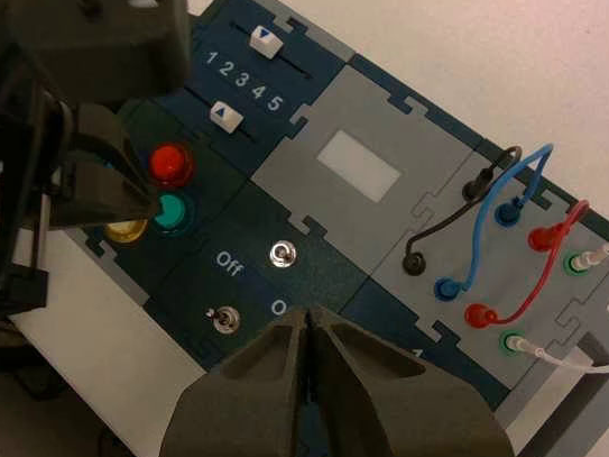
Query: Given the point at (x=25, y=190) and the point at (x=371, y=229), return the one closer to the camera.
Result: The point at (x=25, y=190)
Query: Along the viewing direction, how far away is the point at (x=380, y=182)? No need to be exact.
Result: 0.30 m
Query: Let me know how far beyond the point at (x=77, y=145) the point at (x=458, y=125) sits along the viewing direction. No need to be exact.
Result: 0.08 m
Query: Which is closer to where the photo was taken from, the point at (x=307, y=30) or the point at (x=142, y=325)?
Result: The point at (x=307, y=30)
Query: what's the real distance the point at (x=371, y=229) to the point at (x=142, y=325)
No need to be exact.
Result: 0.21 m
